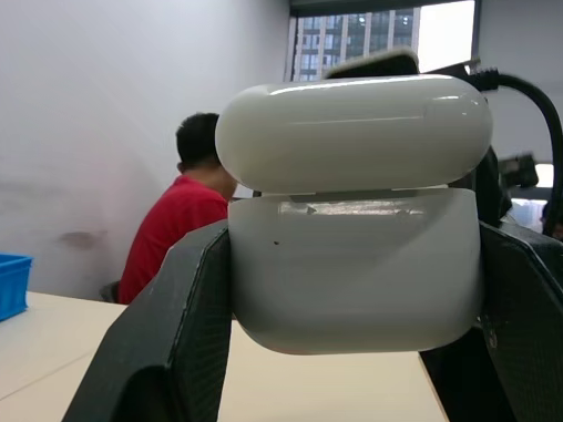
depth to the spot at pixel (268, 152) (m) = 0.083
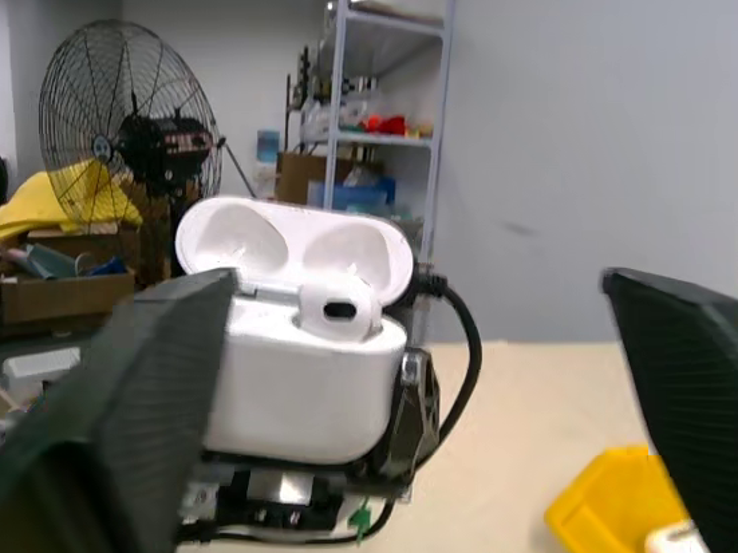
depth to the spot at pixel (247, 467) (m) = 0.138
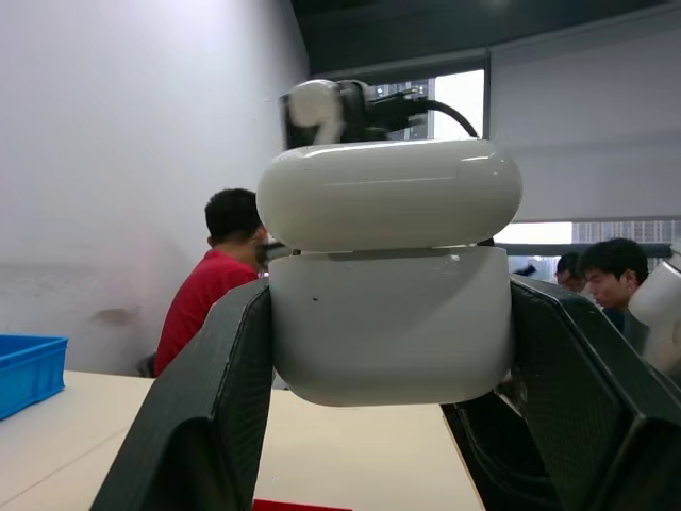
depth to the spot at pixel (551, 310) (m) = 0.074
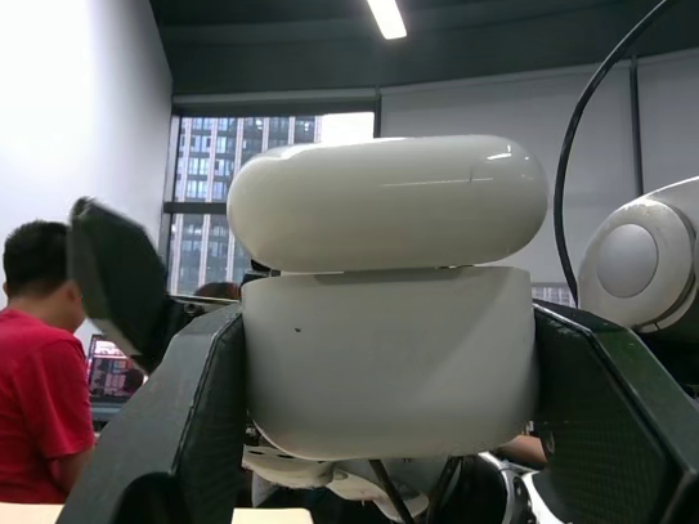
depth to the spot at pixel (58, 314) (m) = 1.028
